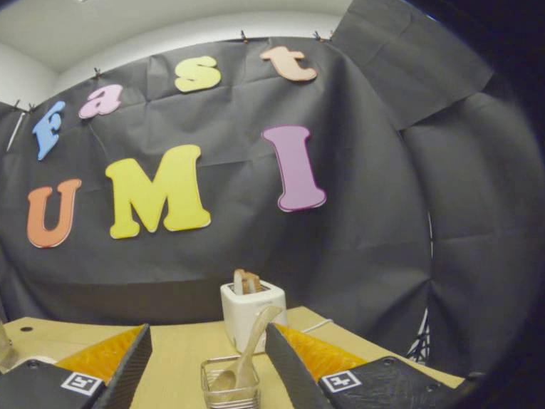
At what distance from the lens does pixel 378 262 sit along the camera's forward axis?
715 mm

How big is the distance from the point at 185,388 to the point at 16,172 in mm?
1354

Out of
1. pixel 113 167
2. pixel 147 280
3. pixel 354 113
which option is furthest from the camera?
pixel 354 113

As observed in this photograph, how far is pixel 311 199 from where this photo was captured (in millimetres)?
732

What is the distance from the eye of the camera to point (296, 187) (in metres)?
0.73

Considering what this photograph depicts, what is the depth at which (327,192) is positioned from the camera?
757 millimetres

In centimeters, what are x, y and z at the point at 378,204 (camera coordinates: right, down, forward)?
(36.9, -1.6, 75.0)

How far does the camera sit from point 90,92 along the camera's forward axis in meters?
0.82

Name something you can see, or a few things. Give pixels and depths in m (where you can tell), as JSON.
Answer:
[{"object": "wooden spoon", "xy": [250, 353]}, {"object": "chopstick holder", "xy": [231, 391]}, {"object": "toaster", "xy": [251, 311], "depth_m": 0.448}]

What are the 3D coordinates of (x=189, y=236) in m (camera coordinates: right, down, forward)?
(-0.248, 0.106, 0.670)

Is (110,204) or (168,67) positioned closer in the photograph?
(110,204)

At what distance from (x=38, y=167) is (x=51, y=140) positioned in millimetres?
175

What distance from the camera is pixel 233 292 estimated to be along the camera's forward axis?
531mm

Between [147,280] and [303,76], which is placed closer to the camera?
[147,280]

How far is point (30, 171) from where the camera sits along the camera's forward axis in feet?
2.17

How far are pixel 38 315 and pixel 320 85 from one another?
164.7 centimetres

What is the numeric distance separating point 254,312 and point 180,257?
1.085 feet

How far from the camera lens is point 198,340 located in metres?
0.50
